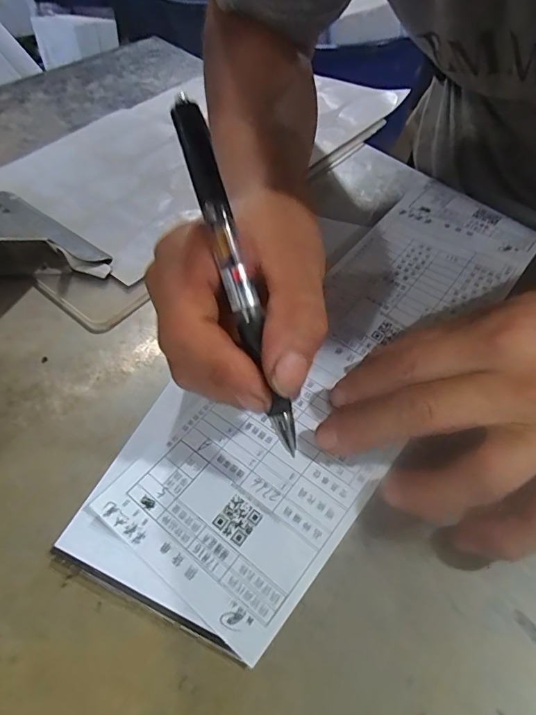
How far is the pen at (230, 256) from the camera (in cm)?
17.1
